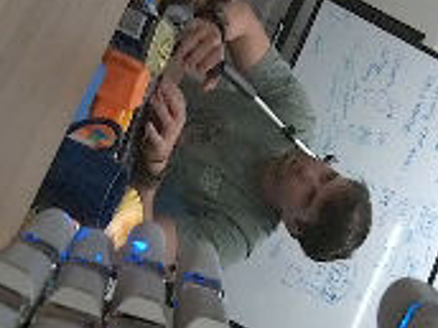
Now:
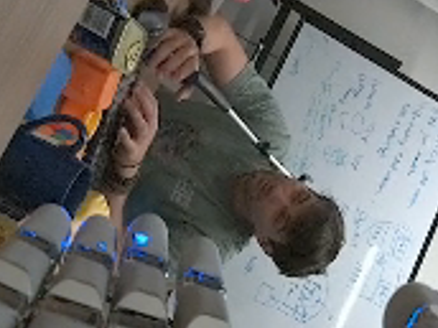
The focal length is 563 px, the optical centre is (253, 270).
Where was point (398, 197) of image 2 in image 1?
[424, 173]
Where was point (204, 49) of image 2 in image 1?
[228, 37]
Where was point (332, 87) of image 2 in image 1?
[355, 64]
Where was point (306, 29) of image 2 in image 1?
[327, 5]
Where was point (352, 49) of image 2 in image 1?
[374, 24]
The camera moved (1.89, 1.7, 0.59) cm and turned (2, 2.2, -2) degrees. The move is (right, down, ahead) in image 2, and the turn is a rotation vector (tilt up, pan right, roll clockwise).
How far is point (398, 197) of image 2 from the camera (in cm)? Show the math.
Same point in image 1: (424, 173)
Lens distortion: small, but non-square pixels can throw off triangulation
Depth by eye ≈ 207.5 cm
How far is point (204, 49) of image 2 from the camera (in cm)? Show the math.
Same point in image 1: (228, 37)
Lens distortion: small, but non-square pixels can throw off triangulation
Depth by eye ≈ 123.4 cm
